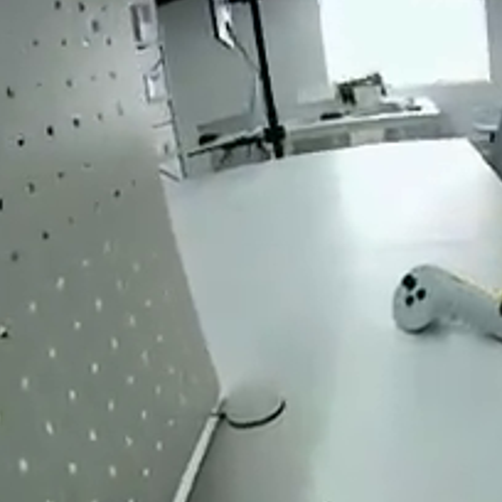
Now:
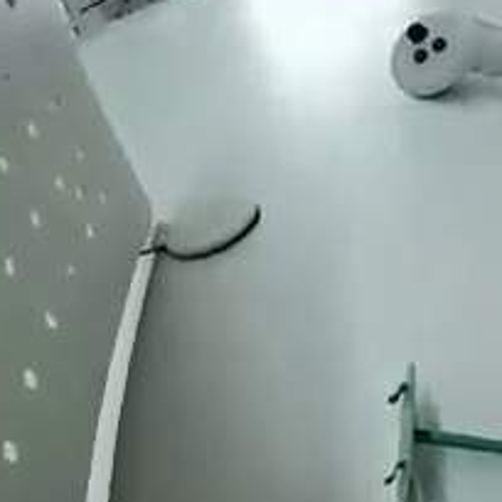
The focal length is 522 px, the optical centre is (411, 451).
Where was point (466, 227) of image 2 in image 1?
[397, 433]
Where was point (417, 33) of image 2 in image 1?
[409, 282]
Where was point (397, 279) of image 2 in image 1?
[348, 459]
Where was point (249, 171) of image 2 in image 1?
[286, 371]
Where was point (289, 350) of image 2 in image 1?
[281, 489]
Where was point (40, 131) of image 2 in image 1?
[165, 335]
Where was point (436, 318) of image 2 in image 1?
[361, 484]
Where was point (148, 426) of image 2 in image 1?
out of view
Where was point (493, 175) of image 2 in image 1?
[428, 398]
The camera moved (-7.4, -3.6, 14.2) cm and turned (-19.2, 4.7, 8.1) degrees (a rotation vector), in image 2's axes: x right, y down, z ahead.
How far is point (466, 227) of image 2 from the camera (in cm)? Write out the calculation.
Same point in image 1: (397, 433)
Lens distortion: too large to triangulate
Estimated depth: about 20.8 cm
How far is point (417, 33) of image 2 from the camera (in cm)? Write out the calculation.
Same point in image 1: (409, 282)
Lens distortion: too large to triangulate
Estimated depth: about 25.5 cm
